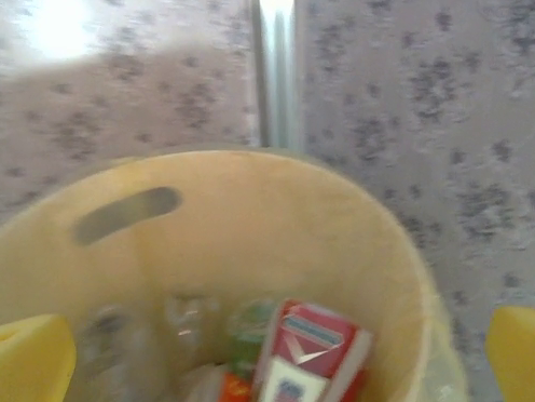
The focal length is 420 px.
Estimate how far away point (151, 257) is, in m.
0.361
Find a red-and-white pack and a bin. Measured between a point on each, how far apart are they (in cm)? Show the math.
Red-and-white pack: at (307, 371), depth ~ 25.2 cm
Bin: at (254, 195), depth ~ 34.6 cm
Offset across the image ~ 10.7 cm
Depth offset = 34.6 - 25.2 = 9.4 cm
Straight-line distance = sqrt(offset across the image**2 + depth offset**2) = sqrt(10.7**2 + 9.4**2) = 14.2 cm
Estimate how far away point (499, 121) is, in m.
0.242
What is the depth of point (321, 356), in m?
0.253
